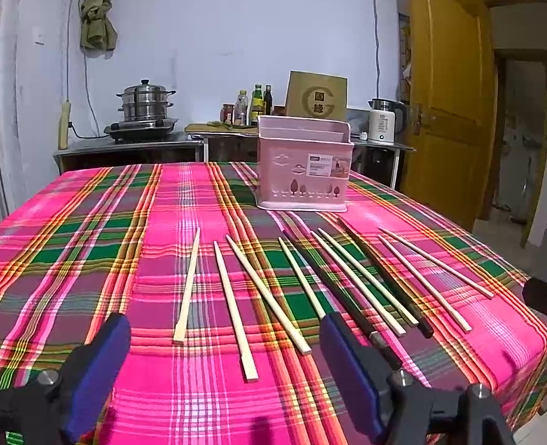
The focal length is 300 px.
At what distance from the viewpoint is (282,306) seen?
244mm

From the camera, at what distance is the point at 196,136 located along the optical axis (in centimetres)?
128.8

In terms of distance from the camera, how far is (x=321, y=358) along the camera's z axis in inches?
7.55

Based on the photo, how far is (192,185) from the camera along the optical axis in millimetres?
555

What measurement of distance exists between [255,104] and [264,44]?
0.396 m

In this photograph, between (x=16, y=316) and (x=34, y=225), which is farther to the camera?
(x=34, y=225)

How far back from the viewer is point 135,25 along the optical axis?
1368mm

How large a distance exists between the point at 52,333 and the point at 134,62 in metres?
1.779

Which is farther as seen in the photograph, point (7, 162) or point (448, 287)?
point (7, 162)

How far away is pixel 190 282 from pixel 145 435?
0.151m

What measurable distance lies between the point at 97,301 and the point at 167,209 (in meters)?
0.230

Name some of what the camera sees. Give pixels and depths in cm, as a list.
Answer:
- pink plaid tablecloth (179, 437): 12.3 cm
- pink plastic utensil basket (304, 165): 44.1 cm

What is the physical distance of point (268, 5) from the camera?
148.0 cm

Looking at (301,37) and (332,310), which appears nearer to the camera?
(332,310)

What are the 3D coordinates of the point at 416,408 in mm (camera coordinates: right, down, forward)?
(40, 46, 60)

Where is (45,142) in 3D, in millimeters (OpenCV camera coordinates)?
(-1002, -383, 1021)

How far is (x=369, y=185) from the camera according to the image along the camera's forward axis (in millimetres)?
654

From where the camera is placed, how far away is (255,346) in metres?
0.198
